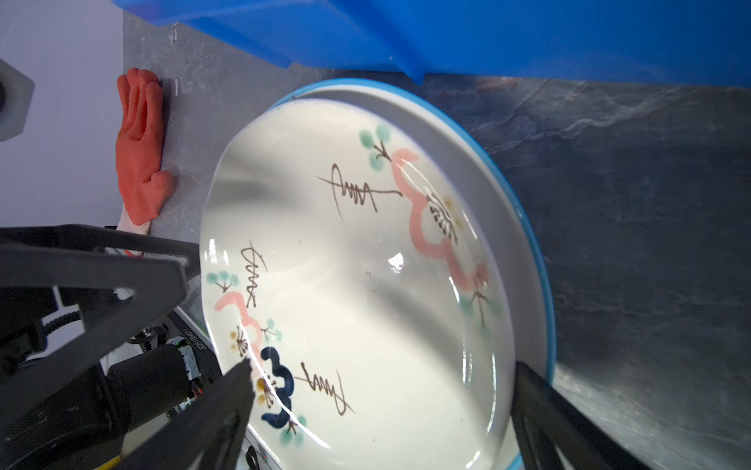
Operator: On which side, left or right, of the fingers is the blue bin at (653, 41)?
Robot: Right, I think.
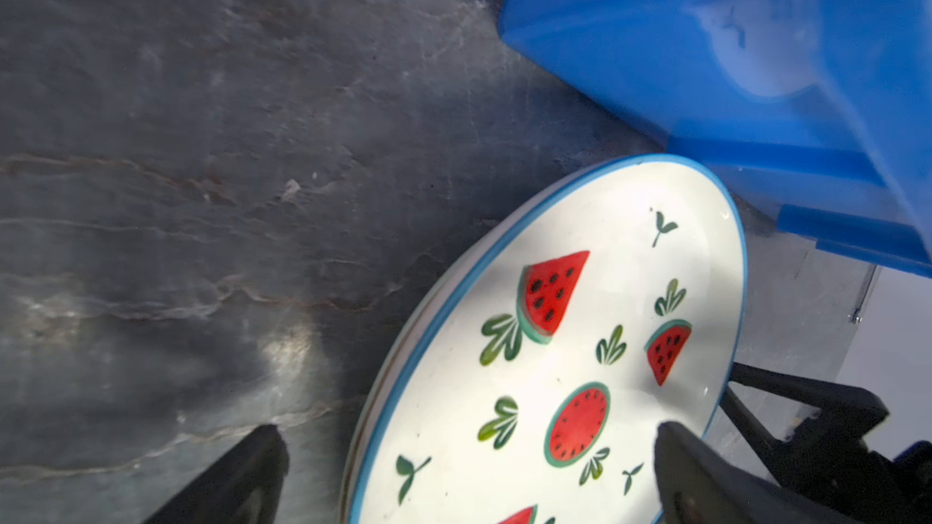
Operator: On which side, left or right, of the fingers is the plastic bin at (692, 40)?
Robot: Right, I think.
